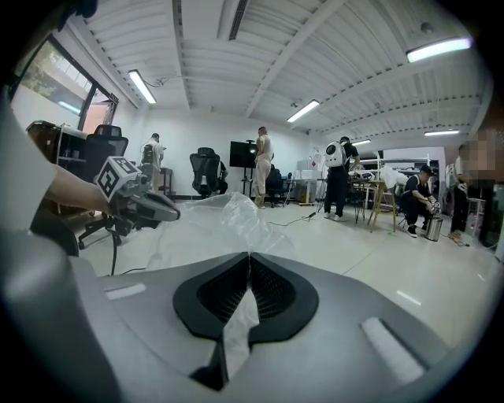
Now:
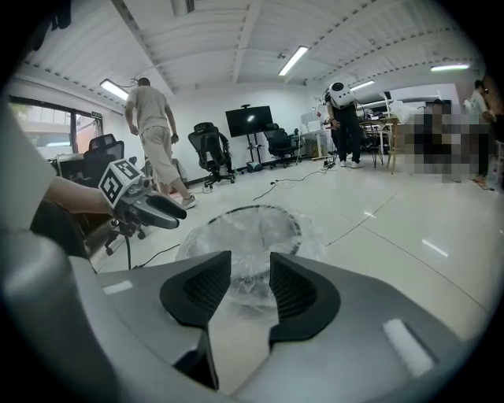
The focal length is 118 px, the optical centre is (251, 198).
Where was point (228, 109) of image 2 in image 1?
[234, 139]
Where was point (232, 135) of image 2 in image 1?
[231, 165]
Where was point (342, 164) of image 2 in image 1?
[325, 215]
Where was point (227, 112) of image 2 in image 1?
[232, 142]
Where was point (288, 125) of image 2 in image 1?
[284, 167]
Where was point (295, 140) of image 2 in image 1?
[287, 183]
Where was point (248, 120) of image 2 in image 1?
[249, 154]
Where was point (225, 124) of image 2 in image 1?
[227, 153]
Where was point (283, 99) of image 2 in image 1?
[285, 143]
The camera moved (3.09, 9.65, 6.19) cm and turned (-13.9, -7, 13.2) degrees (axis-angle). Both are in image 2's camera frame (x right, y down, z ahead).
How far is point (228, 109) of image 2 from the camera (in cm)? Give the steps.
In image 1: (234, 139)
Lens distortion: too large to triangulate
Estimated depth: about 292.3 cm
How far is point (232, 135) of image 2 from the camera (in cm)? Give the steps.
In image 1: (231, 165)
Lens distortion: small
Without the rotation = (231, 165) rotated by (13.9, 7, -13.2) degrees = (233, 137)
Disparity in y = 137 - 135 = 2 px, too small to triangulate
Estimated depth: about 287.1 cm
